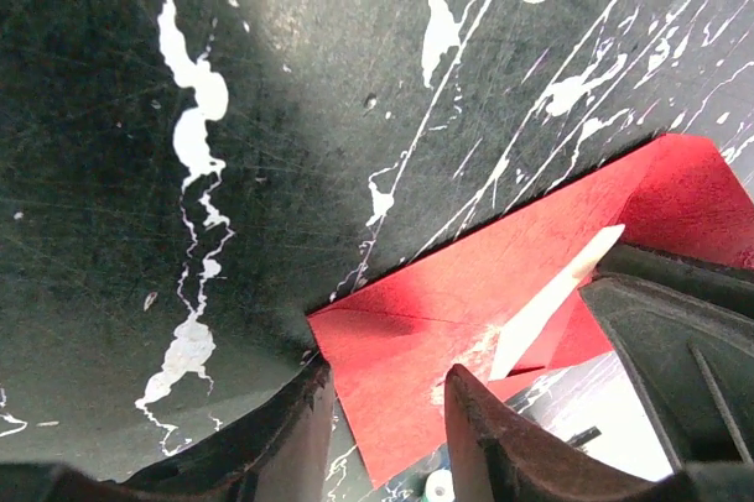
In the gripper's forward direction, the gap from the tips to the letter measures 4.4 centimetres.
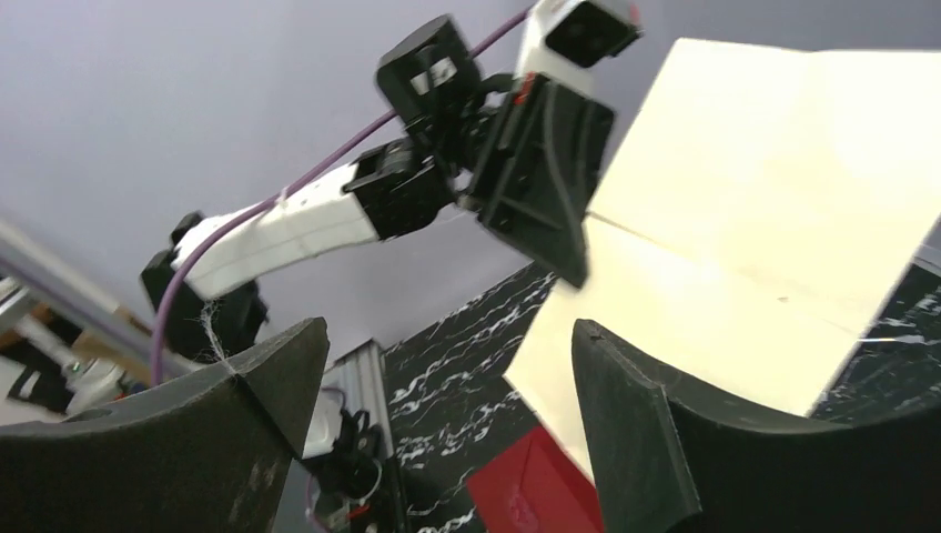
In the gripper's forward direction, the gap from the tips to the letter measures 5.1 centimetres.
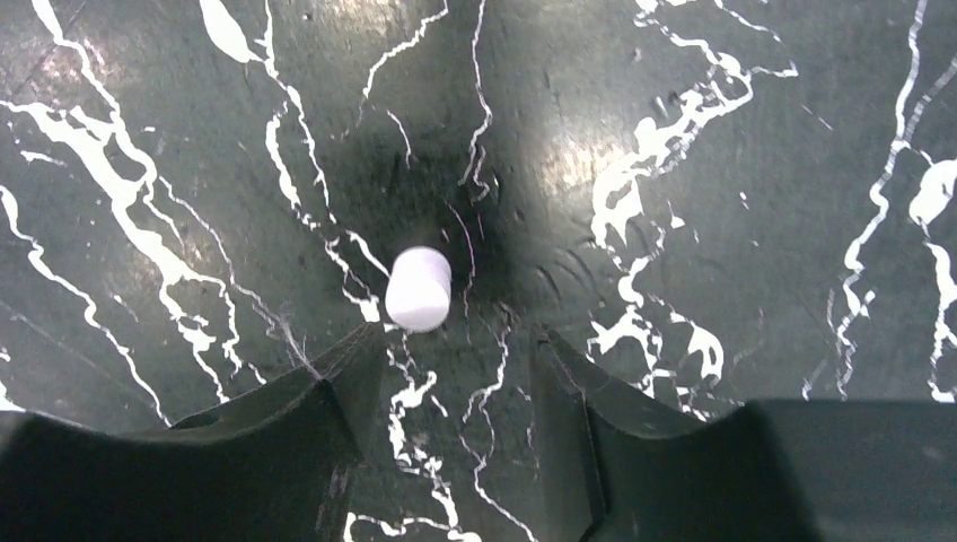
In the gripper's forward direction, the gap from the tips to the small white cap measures 1.1 centimetres.
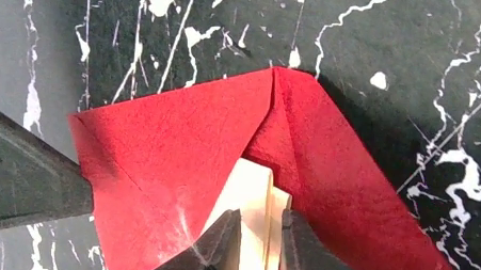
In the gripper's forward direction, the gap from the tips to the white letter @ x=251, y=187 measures 1.1 centimetres.
